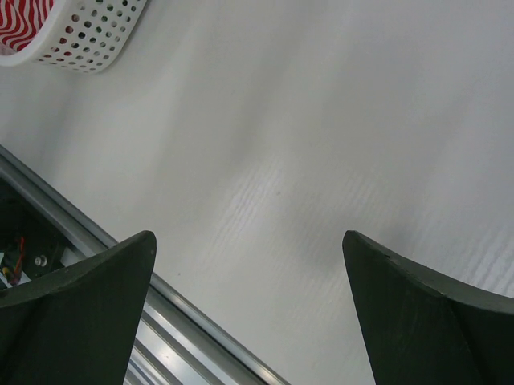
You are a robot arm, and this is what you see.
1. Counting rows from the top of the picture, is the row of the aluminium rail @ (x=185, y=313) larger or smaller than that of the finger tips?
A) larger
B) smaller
A
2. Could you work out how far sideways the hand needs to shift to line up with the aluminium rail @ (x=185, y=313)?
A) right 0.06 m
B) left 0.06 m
B
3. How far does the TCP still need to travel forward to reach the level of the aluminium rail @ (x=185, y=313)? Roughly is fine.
0.02 m.
